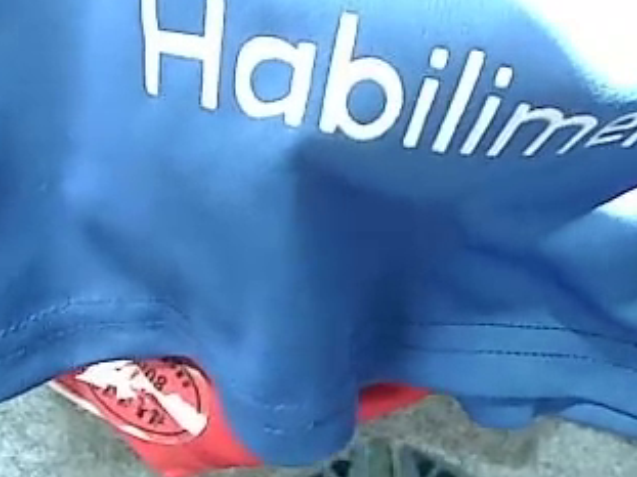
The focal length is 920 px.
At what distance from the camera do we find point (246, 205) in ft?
0.532

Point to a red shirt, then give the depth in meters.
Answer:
(148, 408), 0.233 meters

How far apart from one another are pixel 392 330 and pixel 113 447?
0.334 ft

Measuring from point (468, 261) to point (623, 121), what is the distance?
46 millimetres

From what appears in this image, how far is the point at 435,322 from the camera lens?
207 mm

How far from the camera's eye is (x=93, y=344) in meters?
0.228

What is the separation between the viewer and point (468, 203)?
0.188 metres

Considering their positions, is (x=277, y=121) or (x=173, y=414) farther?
(x=173, y=414)

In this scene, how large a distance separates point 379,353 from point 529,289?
1.47 inches

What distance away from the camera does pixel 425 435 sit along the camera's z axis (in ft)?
0.777

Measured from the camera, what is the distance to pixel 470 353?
20.9cm

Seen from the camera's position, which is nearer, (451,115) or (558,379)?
(451,115)

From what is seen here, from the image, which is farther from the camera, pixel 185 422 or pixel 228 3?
pixel 185 422

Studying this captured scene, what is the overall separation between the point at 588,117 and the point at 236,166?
65 mm

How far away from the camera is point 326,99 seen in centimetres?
15.5

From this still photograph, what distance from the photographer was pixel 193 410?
0.231 metres

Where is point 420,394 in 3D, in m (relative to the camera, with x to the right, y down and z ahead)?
(0.025, 0.038, 0.224)

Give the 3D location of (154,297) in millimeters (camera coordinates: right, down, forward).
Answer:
(-37, 14, 218)
